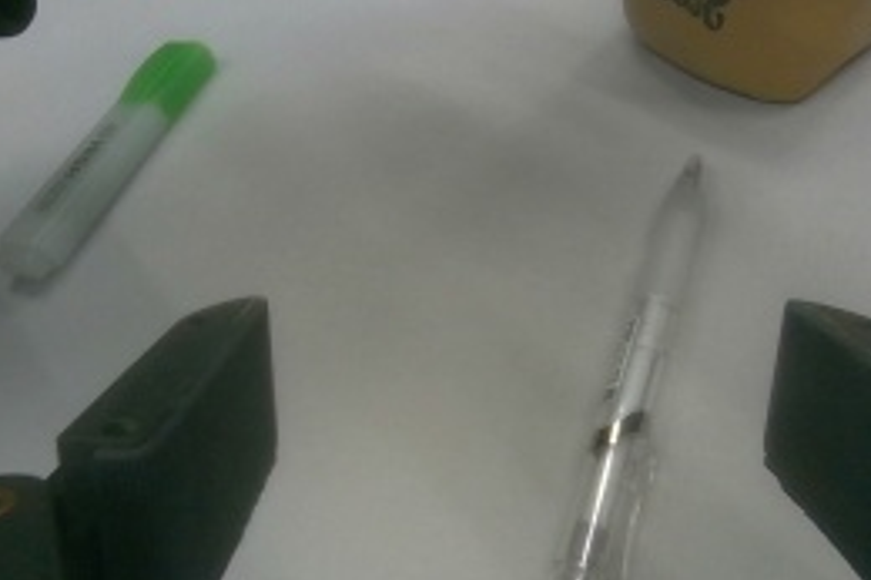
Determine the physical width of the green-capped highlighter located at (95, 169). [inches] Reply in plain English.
Looks like 0.9 in.
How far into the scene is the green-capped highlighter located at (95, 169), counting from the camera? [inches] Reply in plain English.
Roughly 10.5 in from the viewpoint.
